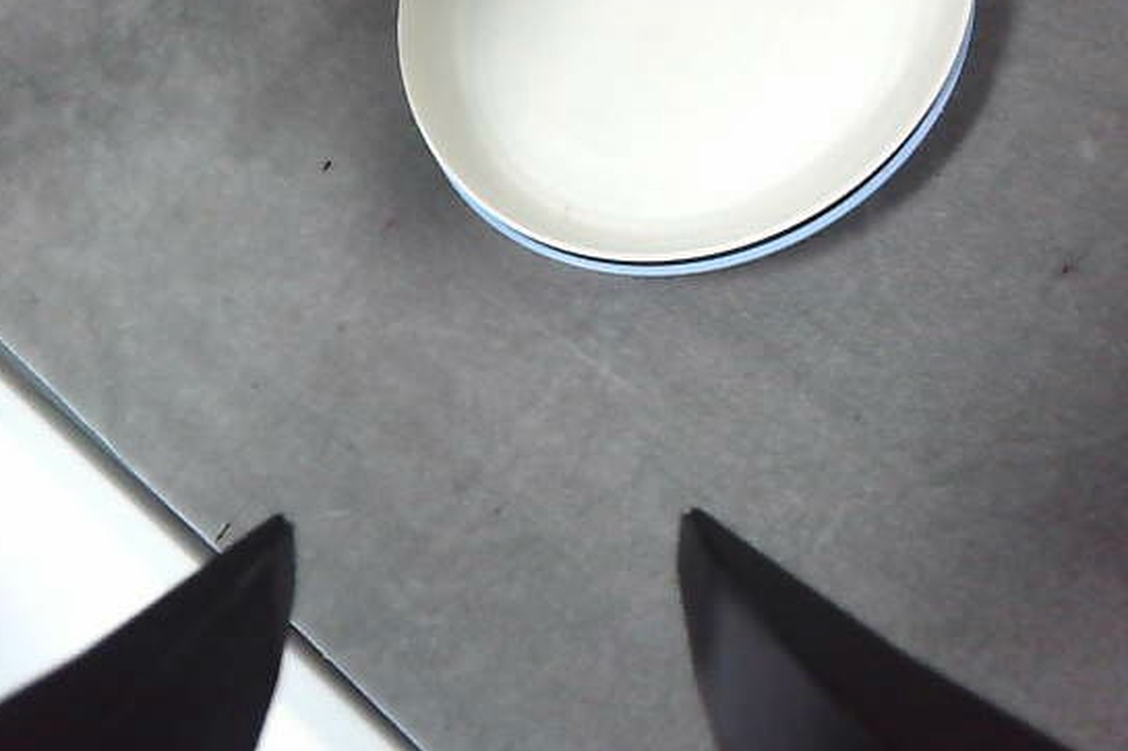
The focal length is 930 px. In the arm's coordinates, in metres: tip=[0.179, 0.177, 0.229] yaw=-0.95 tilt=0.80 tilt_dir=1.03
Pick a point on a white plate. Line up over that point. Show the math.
White plate: pixel (675, 34)
Spot straight below the gripper: (716, 613)
Offset right in the image ≈ 0.003 m
Offset up in the image ≈ 0.211 m
Image right, in the arm's axes = (cos(yaw), sin(yaw)) = (cos(-0.95), sin(-0.95)) = (0.582, -0.813)
Image up, in the arm's axes = (-sin(yaw), cos(yaw)) = (0.813, 0.582)
Move = offset right × image right + offset up × image up = 0.003 × (0.582, -0.813) + 0.211 × (0.813, 0.582) = (0.173, 0.120) m
New position = tip + move = (0.179, 0.177) + (0.173, 0.120) = (0.352, 0.297) m
Length of the move = √(0.173² + 0.120²) = 0.211 m
Lined up to begin with (within 0.02 m)? 0.211 ≥ 0.02, so no
